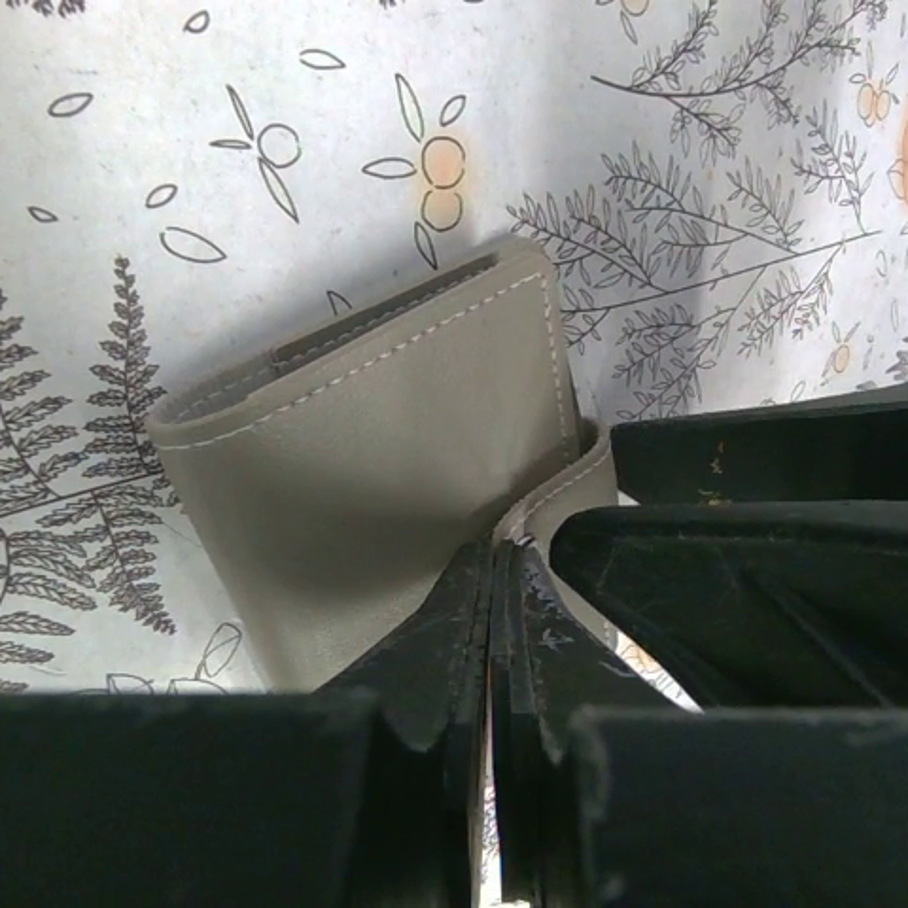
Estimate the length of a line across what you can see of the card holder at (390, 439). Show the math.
Actual size ≈ 7.0 cm
Opposite edges: (210, 556), (571, 387)
Apparent size = √((571 - 210)² + (556 - 387)²) = 399 px
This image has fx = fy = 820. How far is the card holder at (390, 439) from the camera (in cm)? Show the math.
Depth = focal length × actual size / apparent size = 820 × 7.0 / 399 = 14.4 cm
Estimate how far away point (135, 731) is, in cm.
3.2
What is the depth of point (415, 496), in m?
0.138
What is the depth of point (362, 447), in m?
0.129
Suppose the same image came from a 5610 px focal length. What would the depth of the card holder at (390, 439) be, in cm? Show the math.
Depth = focal length × actual size / apparent size = 5610 × 7.0 / 399 = 98.4 cm
